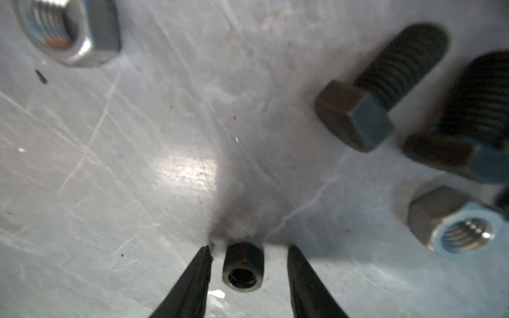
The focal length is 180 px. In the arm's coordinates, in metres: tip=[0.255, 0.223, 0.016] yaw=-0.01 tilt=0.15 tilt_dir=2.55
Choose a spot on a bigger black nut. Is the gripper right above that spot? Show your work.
Bigger black nut: at (242, 268)
Spot straight below the gripper: (247, 256)
Offset right in the picture: about -0.002 m
Offset up in the picture: about -0.004 m
Picture right, in the arm's axes = (cos(yaw), sin(yaw)) = (cos(-0.01), sin(-0.01)) = (1.000, -0.010)
Picture up, in the arm's axes = (-sin(yaw), cos(yaw)) = (0.010, 1.000)
Move = offset right * picture right + offset up * picture up = -0.002 * (1.000, -0.010) + (-0.004) * (0.010, 1.000) = (-0.002, -0.004) m
Target = tip + move = (0.255, 0.223) + (-0.002, -0.004) = (0.253, 0.219) m
Length of the move = sqrt((-0.002)^2 + (-0.004)^2) = 0.004 m
Lined up (within 0.02 m)? 0.004 < 0.02, so yes
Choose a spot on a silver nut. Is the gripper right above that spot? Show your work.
Silver nut: at (71, 29)
Spot straight below the gripper: (247, 256)
Offset right in the picture: about -0.055 m
Offset up in the picture: about 0.095 m
Picture right, in the arm's axes = (cos(yaw), sin(yaw)) = (cos(-0.01), sin(-0.01)) = (1.000, -0.010)
Picture up, in the arm's axes = (-sin(yaw), cos(yaw)) = (0.010, 1.000)
Move = offset right * picture right + offset up * picture up = -0.055 * (1.000, -0.010) + 0.095 * (0.010, 1.000) = (-0.054, 0.096) m
Target = tip + move = (0.255, 0.223) + (-0.054, 0.096) = (0.201, 0.319) m
Length of the move = sqrt((-0.054)^2 + 0.096^2) = 0.110 m
Lined up (within 0.02 m)? 0.110 >= 0.02, so no
